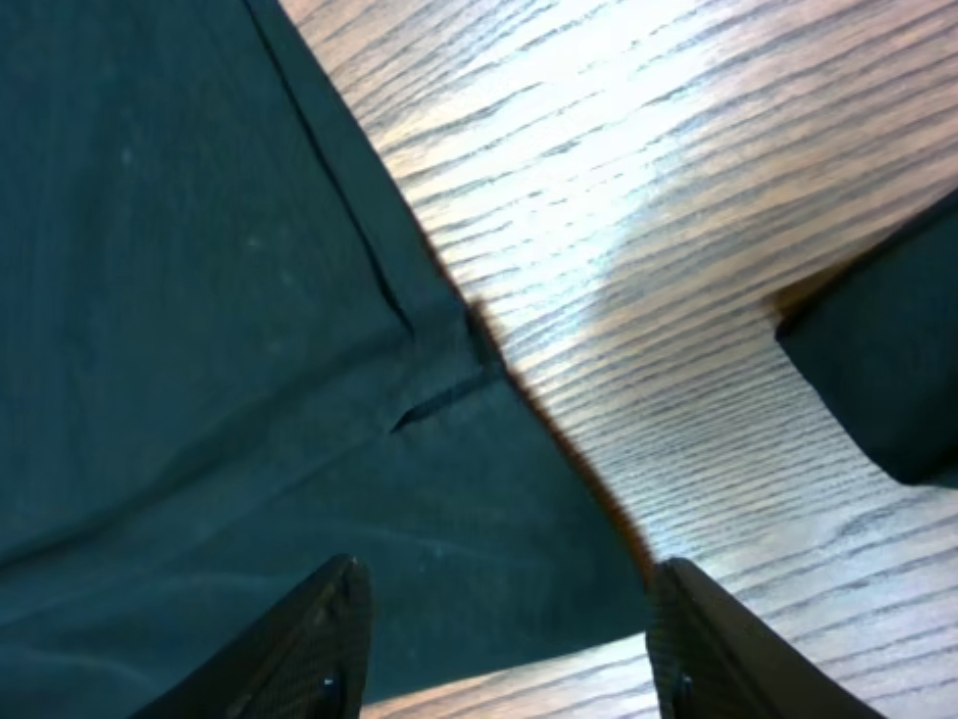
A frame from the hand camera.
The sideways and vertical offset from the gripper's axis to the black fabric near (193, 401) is 4.6 in to the left and 1.9 in down.
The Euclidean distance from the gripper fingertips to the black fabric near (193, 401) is 7.4 in.
